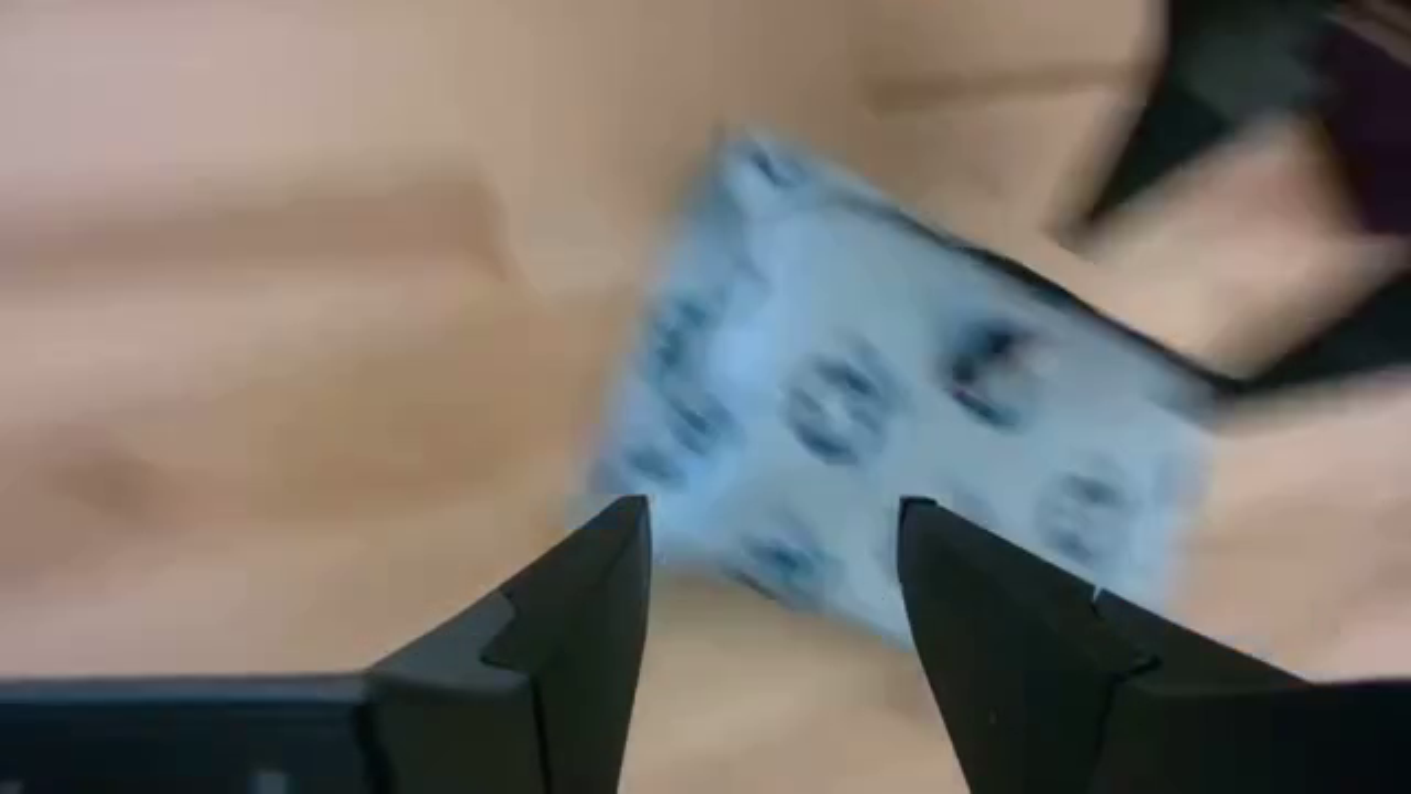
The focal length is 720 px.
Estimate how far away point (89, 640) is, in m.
0.17
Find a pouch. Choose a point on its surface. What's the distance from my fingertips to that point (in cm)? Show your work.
Where the fingertips would meet: at (778, 530), depth ≈ 11.0 cm
Pouch: at (905, 431), depth ≈ 19.1 cm
Forward = object depth - fingertip depth = 19.1 - 11.0 = 8.1 cm
Right of the fingertips ≈ 4.2 cm
Down from the fingertips ≈ -1.2 cm
Total distance = √(forward² + right² + down²) = √(8.1² + 4.2² + (-1.2)²) = 9.2 cm
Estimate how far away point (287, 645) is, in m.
0.19
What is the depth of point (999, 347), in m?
0.19
